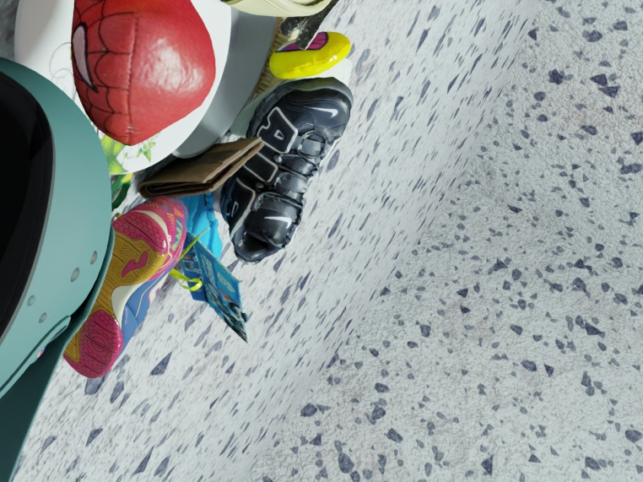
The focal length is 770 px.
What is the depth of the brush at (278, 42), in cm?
93.2
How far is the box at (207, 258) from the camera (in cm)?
98.0
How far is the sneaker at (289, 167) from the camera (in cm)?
88.4
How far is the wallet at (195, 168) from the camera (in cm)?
84.7
